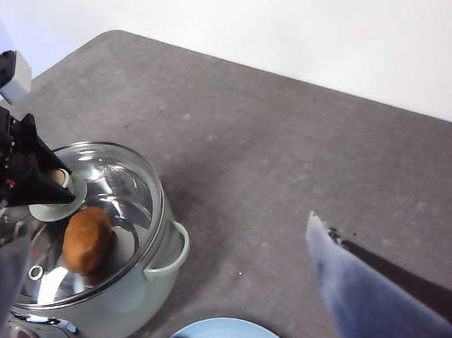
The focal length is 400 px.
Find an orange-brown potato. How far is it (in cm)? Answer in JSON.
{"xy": [89, 240], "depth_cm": 50.9}
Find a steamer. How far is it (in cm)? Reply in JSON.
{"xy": [133, 296], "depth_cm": 45.5}
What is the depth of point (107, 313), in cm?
44.5
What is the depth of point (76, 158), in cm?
56.7
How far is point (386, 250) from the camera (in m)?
0.540
